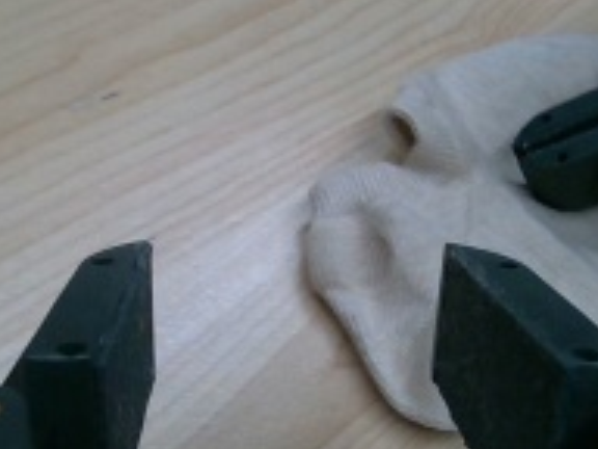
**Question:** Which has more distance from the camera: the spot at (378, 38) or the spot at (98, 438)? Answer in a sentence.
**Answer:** I think the spot at (378, 38).

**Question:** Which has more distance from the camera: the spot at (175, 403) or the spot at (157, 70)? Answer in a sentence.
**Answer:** I think the spot at (157, 70).

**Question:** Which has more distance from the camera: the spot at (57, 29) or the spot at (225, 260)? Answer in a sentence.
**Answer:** I think the spot at (57, 29).

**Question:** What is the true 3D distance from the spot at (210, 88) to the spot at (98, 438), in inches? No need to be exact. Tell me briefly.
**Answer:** Best guess: 6 inches.

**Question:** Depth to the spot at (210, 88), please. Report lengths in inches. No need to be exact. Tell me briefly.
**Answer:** About 9 inches from the camera.

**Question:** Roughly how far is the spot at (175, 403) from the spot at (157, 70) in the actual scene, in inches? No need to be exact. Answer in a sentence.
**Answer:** I get 5 inches.

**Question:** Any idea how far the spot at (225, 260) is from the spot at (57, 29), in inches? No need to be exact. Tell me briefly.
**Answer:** Roughly 4 inches.

